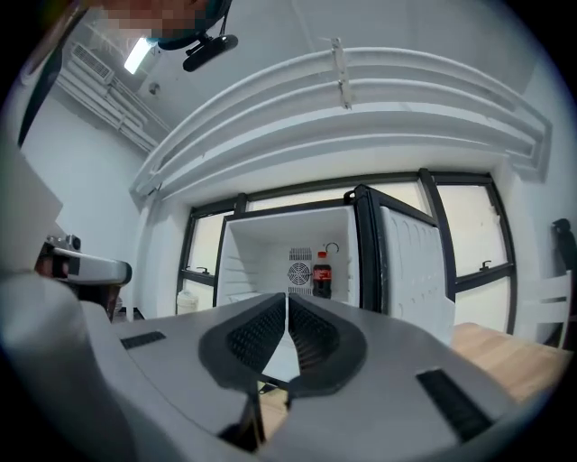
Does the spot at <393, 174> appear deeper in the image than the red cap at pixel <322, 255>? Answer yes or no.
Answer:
Yes.
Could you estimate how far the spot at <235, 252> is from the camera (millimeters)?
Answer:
The camera sees the spot at <235, 252> at a depth of 434 millimeters.
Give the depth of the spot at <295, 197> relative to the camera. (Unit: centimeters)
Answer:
The spot at <295, 197> appears at a camera distance of 118.8 centimeters.
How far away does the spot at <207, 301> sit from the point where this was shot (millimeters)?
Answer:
Measured from the camera, the spot at <207, 301> is 1195 millimeters away.
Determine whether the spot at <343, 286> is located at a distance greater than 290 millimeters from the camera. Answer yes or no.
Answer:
Yes.
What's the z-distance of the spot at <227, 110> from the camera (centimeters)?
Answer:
The estimated depth of the spot at <227, 110> from the camera is 72.2 centimeters.
